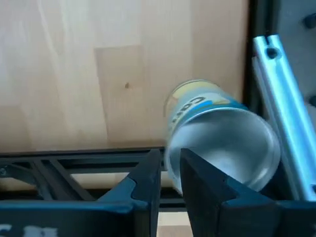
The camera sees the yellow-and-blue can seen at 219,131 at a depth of 12.3 centimeters.
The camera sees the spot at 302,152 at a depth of 14.9 centimeters.
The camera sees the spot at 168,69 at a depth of 21.0 centimeters.
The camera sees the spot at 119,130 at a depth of 23.2 centimeters.
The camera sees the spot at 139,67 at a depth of 21.0 centimeters.
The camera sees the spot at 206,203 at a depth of 6.9 centimeters.
